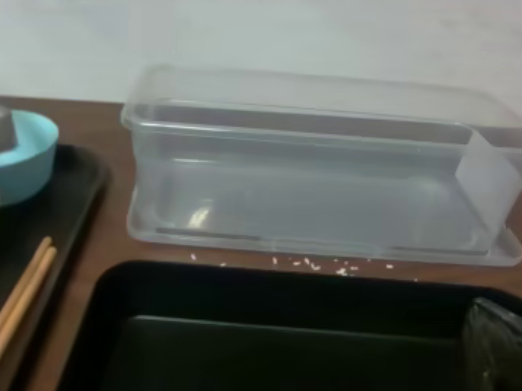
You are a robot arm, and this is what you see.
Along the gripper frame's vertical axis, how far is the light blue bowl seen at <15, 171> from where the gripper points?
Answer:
Down 0.086m
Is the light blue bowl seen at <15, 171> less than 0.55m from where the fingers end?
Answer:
Yes
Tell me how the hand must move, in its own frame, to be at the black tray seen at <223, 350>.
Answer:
Right 0.003m, down 0.151m, forward 0.149m
